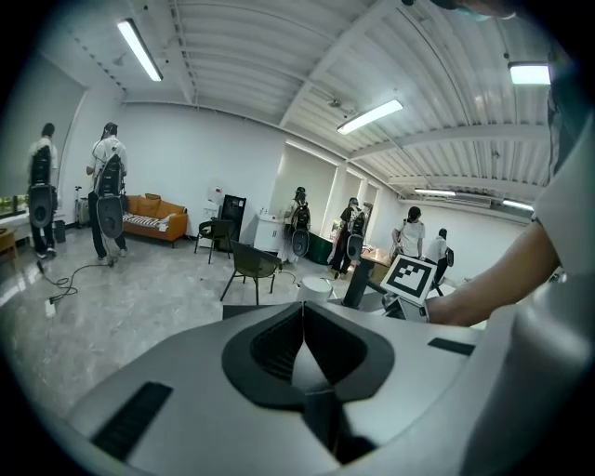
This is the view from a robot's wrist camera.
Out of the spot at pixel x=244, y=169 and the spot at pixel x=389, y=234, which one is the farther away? spot at pixel x=389, y=234
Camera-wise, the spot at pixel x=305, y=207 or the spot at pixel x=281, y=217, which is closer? spot at pixel x=305, y=207
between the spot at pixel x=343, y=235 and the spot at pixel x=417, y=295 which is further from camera spot at pixel x=343, y=235
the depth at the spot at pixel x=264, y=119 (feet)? 7.6
